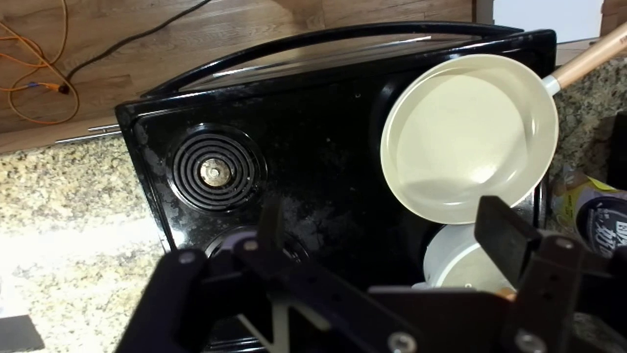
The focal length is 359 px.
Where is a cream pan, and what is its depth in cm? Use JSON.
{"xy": [465, 142], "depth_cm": 66.4}
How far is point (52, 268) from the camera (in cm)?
79.9
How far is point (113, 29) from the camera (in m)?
1.477
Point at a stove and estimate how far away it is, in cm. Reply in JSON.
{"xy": [333, 162], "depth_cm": 68.2}
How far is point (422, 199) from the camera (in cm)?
66.0
